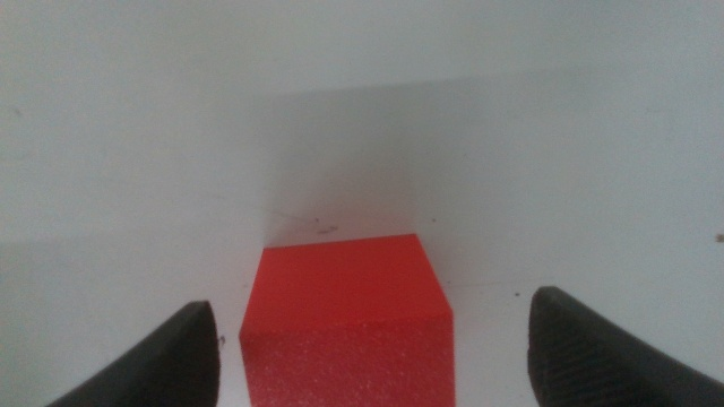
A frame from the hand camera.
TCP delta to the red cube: Left by 0.007 m; up by 0.002 m; forward by 0.001 m.
